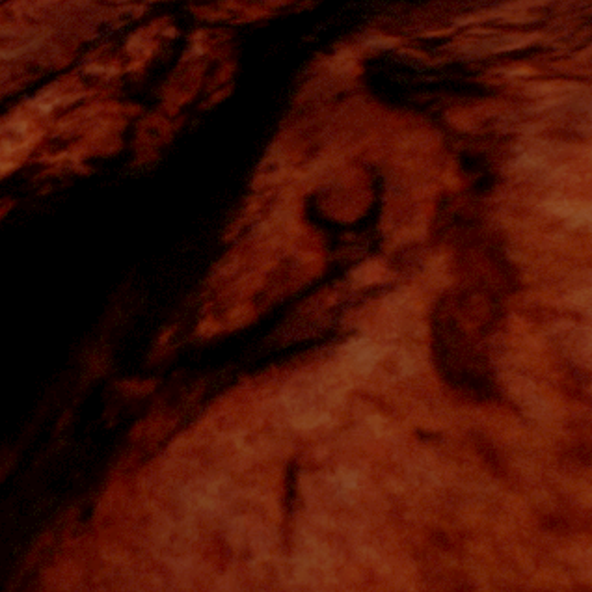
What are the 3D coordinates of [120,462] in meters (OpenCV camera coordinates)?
(-1.26, 1.20, 4.08)

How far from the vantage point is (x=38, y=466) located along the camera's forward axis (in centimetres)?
447

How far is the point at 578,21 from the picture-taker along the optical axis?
4.32 m

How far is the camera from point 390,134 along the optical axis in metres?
4.27

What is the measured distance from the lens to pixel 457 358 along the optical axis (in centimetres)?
330

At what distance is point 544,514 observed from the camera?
2776 millimetres

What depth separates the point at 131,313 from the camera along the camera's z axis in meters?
4.75

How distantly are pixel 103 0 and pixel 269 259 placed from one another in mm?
2753

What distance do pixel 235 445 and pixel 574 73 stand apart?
3.13 metres

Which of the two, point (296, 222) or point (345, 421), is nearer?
point (345, 421)

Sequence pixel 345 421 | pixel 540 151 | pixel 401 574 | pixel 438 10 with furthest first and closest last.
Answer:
pixel 438 10 → pixel 540 151 → pixel 345 421 → pixel 401 574

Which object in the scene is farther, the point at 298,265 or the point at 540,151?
the point at 298,265

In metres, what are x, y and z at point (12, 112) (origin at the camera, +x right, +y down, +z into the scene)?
(-2.37, -1.52, 4.87)

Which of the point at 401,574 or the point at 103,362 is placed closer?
the point at 401,574

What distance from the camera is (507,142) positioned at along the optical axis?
12.6 ft

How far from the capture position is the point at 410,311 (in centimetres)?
355

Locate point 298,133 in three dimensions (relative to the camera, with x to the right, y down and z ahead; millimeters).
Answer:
(0, -1209, 4612)

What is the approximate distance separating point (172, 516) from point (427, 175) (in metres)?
2.71

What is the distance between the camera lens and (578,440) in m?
2.87

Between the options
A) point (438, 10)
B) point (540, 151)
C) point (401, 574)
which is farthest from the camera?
point (438, 10)

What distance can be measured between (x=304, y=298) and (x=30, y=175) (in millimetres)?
2311

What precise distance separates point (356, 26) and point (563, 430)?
10.9ft

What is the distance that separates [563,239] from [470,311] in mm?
603
